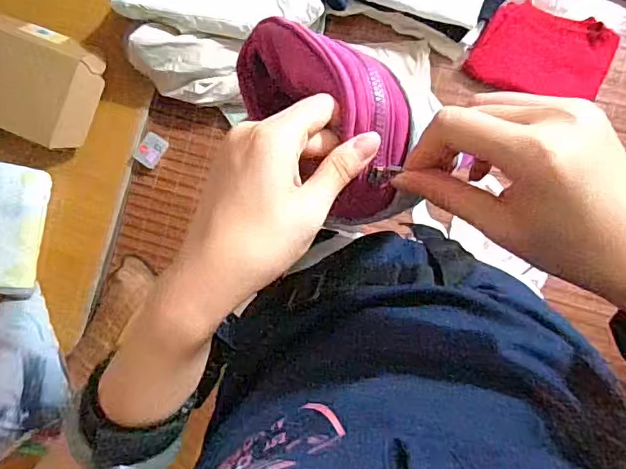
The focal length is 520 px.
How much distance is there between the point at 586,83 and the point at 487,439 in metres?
1.246

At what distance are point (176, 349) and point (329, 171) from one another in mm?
124

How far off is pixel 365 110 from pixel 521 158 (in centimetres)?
9.7

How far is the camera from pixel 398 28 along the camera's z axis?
123.7 cm

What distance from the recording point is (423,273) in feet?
1.320

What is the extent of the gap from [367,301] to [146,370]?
0.157 meters

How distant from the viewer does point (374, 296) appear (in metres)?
0.380

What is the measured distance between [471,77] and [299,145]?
1.140 metres

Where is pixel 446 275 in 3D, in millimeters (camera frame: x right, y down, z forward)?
(99, 27, 400)

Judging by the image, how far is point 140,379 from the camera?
11.30 inches

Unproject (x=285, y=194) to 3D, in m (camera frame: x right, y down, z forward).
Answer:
(-0.015, -0.023, 0.274)

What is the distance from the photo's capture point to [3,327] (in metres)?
1.405

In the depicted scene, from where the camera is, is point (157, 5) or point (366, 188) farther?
point (157, 5)

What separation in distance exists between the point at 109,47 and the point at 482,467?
138.2 centimetres

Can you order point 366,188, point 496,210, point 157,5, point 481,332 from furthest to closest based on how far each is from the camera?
point 157,5 > point 481,332 > point 366,188 > point 496,210

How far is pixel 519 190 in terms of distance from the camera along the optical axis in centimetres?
24.7

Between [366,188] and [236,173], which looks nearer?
[236,173]

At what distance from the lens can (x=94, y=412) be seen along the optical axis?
0.305 m

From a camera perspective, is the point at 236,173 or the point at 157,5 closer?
the point at 236,173

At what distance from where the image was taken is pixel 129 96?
1349 millimetres

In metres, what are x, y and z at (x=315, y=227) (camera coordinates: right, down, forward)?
(0.001, -0.006, 0.281)

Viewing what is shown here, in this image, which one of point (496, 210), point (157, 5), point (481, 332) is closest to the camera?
point (496, 210)

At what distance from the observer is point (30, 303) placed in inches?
56.42
